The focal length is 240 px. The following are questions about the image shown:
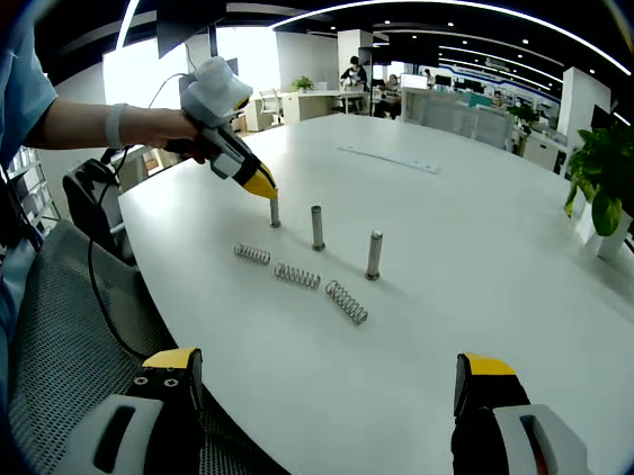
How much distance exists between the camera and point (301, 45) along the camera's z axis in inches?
154.71

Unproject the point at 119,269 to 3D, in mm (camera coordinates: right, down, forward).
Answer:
(-293, 46, 262)

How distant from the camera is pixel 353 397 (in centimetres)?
15.6

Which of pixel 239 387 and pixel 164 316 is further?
pixel 164 316

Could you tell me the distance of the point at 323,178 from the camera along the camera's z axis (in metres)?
0.480

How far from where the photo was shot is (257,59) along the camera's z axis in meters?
3.583

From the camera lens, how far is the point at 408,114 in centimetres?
164.1

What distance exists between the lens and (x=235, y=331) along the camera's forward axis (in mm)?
211

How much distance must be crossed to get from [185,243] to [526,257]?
528 mm

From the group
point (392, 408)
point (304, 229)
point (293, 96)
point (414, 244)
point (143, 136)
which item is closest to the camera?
point (392, 408)

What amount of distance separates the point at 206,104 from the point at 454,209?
0.406 m

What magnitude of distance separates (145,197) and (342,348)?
598mm

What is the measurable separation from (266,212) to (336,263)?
16.6 centimetres

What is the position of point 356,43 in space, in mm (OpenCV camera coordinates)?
(812, -4159, 3795)

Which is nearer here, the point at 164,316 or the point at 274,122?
the point at 164,316

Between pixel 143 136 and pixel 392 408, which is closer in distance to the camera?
pixel 392 408

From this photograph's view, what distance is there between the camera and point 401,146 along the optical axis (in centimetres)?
65.9

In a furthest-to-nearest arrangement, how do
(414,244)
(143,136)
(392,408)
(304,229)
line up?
(304,229) > (414,244) > (143,136) > (392,408)

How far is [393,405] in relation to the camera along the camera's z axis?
0.147m

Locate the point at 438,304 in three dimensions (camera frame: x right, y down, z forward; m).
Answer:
(0.128, 0.070, 0.221)

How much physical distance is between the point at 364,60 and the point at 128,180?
358.5 cm

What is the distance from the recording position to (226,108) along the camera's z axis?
0.227 metres

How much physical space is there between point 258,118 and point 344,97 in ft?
5.407
